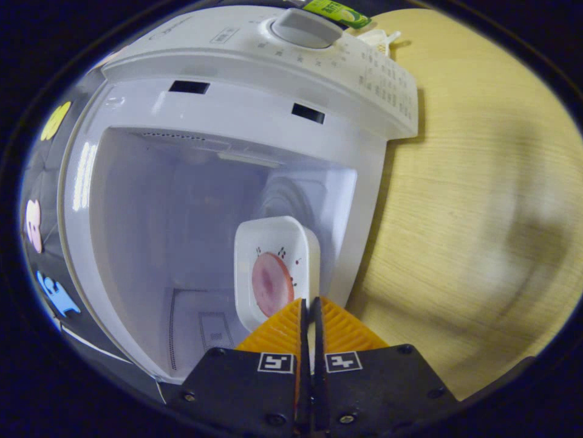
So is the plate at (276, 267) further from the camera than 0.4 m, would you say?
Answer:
no
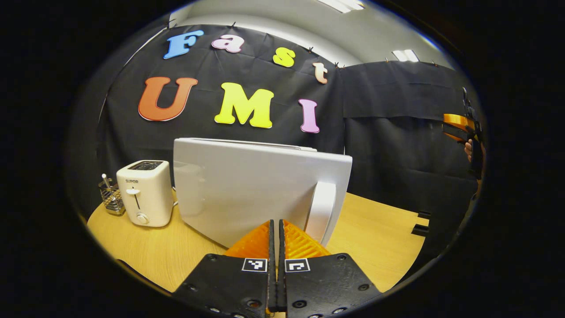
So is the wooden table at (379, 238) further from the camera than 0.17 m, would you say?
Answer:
yes
